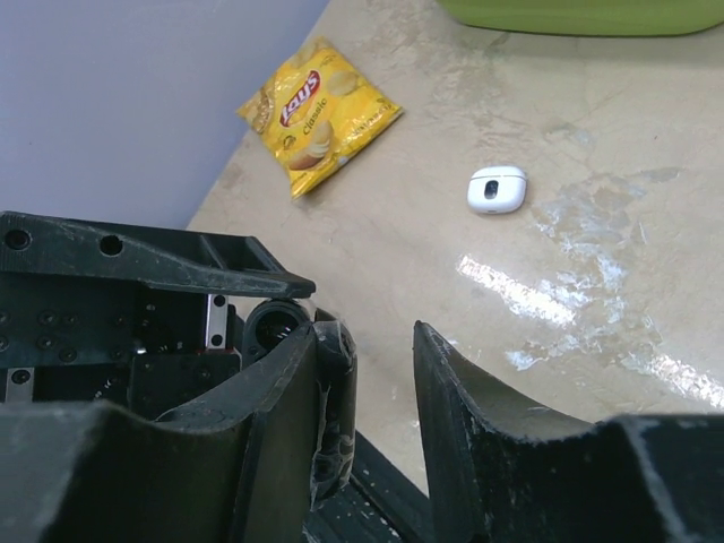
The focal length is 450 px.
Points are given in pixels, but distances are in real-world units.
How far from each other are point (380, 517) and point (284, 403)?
0.354m

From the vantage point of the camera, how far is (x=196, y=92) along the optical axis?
0.661 metres

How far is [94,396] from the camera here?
195 millimetres

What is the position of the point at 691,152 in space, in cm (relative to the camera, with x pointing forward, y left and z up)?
(35.2, -25.7, 10.1)

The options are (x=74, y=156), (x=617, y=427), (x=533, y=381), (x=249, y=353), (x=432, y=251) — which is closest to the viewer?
(x=617, y=427)

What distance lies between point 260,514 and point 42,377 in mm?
164

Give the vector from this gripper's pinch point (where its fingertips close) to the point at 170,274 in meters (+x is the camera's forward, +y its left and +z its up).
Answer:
(0.015, 0.073, 0.019)

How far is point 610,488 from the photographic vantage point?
3.5 centimetres

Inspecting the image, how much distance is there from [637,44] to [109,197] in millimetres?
677

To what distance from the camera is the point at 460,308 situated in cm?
41.4

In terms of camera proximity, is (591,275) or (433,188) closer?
(591,275)

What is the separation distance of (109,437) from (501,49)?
21.65 inches

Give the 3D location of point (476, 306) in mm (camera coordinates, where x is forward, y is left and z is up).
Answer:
(407, -97, -25)

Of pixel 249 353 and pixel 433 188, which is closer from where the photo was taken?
pixel 249 353

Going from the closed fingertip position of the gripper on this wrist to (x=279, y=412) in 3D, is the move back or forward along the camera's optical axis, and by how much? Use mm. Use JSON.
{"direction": "back", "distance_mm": 66}

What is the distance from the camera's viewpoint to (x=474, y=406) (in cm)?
7.8

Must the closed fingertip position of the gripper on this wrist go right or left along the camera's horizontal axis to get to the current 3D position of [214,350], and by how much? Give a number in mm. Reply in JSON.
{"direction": "left", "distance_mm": 76}

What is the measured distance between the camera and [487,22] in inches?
19.04

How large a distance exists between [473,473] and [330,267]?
0.457 m

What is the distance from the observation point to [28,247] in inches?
6.49

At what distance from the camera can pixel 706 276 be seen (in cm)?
32.0

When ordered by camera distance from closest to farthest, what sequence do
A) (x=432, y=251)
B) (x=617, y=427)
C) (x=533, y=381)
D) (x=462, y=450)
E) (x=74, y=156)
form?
(x=617, y=427), (x=462, y=450), (x=533, y=381), (x=432, y=251), (x=74, y=156)

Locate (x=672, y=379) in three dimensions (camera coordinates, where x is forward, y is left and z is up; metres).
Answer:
(0.311, -0.213, -0.072)

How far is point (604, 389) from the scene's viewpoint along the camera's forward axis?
13.06 inches

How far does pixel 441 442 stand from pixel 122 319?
161 mm

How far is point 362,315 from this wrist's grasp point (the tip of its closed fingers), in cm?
32.2

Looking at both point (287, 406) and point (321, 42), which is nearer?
point (287, 406)
